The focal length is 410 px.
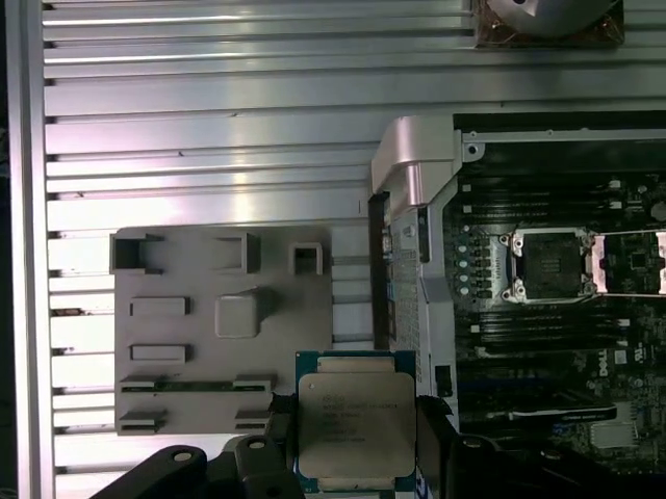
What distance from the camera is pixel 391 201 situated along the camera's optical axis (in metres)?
0.373

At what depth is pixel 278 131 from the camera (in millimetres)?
428

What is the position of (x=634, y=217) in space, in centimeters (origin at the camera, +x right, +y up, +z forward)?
(30.8, 3.8, 41.5)

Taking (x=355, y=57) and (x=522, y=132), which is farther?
(x=355, y=57)

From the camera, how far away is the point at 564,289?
408 mm

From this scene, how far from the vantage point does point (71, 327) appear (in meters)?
0.417

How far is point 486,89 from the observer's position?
0.436m

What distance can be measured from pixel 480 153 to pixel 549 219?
0.195 metres

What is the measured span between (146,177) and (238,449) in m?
0.380

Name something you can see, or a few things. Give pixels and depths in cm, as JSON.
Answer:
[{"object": "cpu", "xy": [355, 416], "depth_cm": 15.0}, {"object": "socket", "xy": [545, 266], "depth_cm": 40.9}]

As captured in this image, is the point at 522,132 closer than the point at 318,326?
Yes

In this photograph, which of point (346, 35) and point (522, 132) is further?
point (346, 35)

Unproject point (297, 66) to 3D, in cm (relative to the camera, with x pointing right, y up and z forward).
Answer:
(-3.6, 19.9, 43.1)

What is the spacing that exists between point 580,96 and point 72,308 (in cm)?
58.1

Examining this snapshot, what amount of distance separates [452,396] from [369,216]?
0.667ft

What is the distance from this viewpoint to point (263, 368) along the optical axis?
41.5 centimetres

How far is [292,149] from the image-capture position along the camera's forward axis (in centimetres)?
42.8

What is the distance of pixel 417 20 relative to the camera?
0.436 m
